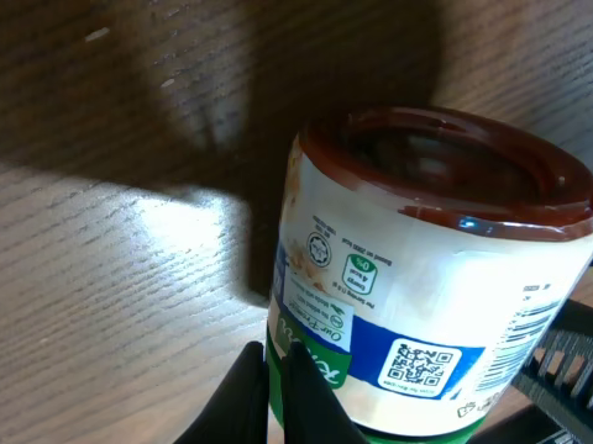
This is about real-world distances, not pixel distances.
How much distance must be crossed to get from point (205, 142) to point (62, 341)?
0.262 ft

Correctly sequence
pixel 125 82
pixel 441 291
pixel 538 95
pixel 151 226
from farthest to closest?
pixel 538 95 → pixel 151 226 → pixel 125 82 → pixel 441 291

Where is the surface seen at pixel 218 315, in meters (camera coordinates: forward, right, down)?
(0.141, -0.028, 0.033)

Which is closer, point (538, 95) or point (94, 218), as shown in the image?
point (94, 218)

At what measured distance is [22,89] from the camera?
3.29 inches

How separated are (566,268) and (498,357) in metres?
0.021

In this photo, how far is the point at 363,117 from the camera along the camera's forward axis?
9.6 centimetres

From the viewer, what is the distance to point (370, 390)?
8.4 centimetres

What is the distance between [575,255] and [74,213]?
111mm

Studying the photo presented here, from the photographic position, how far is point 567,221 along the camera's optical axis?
0.226ft

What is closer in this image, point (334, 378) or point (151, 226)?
point (334, 378)

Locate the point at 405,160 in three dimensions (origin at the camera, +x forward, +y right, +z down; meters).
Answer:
(0.090, 0.024, -0.013)

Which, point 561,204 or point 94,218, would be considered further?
point 94,218

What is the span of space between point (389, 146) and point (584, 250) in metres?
0.041

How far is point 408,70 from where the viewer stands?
11.7cm

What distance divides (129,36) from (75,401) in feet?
0.413

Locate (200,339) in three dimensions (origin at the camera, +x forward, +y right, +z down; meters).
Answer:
(0.145, -0.035, 0.043)

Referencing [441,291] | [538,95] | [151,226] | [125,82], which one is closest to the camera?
[441,291]

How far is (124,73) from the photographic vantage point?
8.9cm

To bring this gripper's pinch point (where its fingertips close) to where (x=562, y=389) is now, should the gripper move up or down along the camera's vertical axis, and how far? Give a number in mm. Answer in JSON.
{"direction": "down", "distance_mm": 23}

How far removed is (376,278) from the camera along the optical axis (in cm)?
7.2

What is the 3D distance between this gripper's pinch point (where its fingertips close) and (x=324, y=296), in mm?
27

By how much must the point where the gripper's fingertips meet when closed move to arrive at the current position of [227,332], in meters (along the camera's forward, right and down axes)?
(0.053, -0.019, 0.007)

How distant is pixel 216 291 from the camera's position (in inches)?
5.32

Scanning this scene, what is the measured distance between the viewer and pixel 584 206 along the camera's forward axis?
0.240ft

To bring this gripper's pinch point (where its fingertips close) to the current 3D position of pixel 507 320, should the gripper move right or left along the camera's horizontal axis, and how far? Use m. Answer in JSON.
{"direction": "right", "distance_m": 0.045}

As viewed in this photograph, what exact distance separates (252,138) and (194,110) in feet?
0.058
